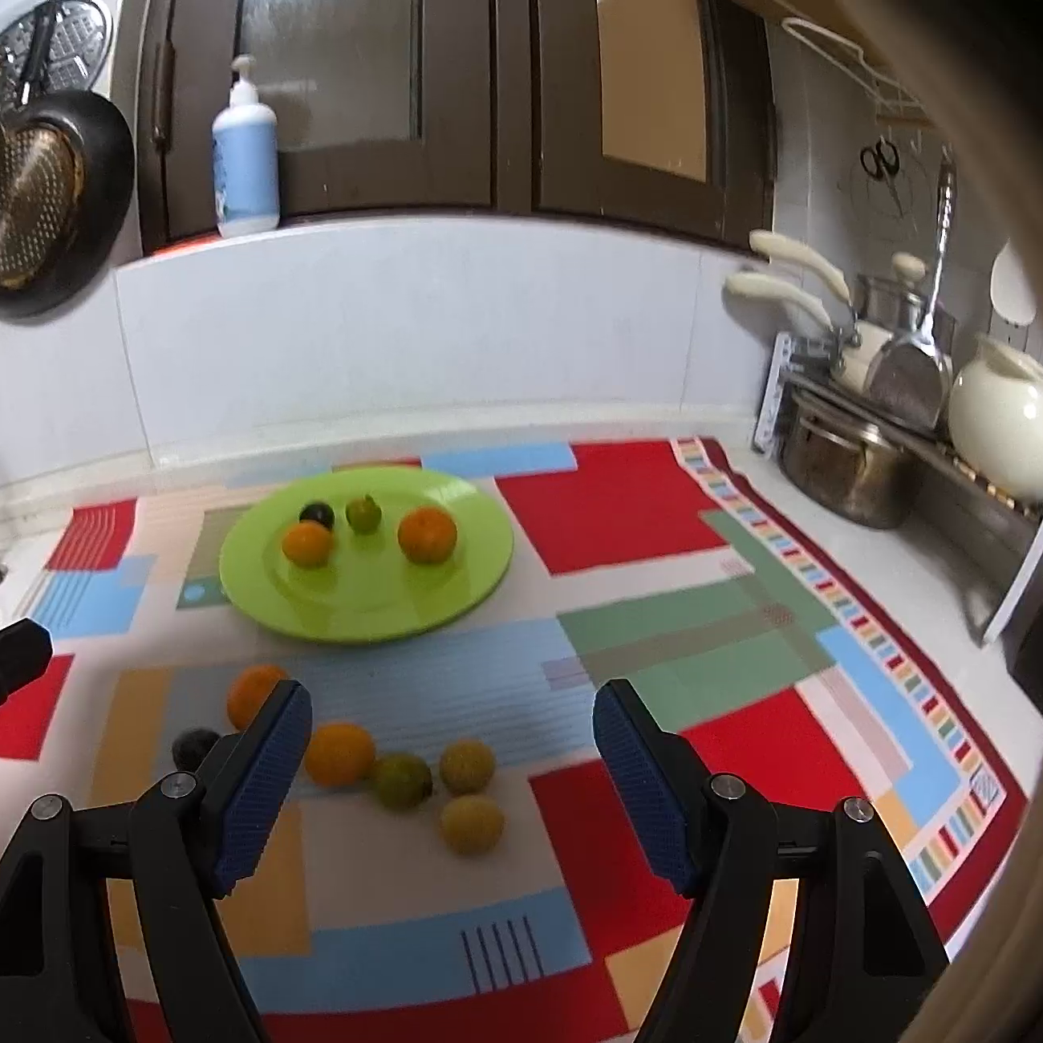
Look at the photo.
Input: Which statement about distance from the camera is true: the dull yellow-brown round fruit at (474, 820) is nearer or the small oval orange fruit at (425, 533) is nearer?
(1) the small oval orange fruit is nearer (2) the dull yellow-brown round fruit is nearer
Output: 2
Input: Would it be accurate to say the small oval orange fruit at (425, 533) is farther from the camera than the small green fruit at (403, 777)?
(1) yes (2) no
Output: 1
